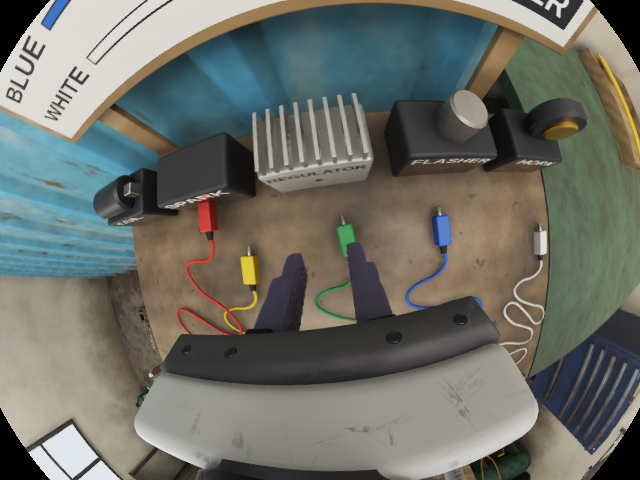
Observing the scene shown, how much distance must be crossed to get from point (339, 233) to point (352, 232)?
0.037 ft

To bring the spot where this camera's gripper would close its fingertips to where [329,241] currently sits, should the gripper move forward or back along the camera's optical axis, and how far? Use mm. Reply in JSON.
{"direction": "forward", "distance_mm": 51}

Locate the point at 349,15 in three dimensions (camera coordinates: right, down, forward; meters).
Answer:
(0.026, -0.197, 0.117)

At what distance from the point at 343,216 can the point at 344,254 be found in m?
0.033

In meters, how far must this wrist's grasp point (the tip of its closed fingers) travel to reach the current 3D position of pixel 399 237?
0.084

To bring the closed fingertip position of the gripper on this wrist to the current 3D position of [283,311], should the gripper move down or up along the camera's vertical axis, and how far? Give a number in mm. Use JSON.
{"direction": "down", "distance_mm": 18}

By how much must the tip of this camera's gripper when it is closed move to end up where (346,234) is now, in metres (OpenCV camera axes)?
(0.018, -0.019, 0.035)

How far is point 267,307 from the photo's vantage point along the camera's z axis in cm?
9.9

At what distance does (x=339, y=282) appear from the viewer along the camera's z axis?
0.203 metres

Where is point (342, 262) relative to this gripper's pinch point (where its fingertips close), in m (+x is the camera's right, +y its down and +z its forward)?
(0.017, 0.007, 0.050)

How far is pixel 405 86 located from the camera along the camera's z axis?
0.220 meters

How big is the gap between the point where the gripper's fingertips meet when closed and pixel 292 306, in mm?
55

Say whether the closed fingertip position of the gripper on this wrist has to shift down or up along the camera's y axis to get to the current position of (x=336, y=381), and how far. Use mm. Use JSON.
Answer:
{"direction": "down", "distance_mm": 21}

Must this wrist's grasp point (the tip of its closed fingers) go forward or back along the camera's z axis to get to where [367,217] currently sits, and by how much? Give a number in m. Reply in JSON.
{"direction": "forward", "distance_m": 0.045}

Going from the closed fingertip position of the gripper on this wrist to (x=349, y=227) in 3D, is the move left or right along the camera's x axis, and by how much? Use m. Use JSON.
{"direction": "right", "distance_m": 0.021}

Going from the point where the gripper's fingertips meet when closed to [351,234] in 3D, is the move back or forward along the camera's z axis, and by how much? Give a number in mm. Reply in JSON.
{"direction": "forward", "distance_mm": 34}

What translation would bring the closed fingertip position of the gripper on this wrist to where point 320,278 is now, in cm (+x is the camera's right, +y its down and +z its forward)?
(-0.4, 2.2, 5.3)

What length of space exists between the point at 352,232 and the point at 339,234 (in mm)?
11

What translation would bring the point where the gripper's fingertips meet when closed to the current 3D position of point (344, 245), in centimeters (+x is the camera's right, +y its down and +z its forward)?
(1.7, -1.0, 3.5)

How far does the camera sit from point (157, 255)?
0.757 ft
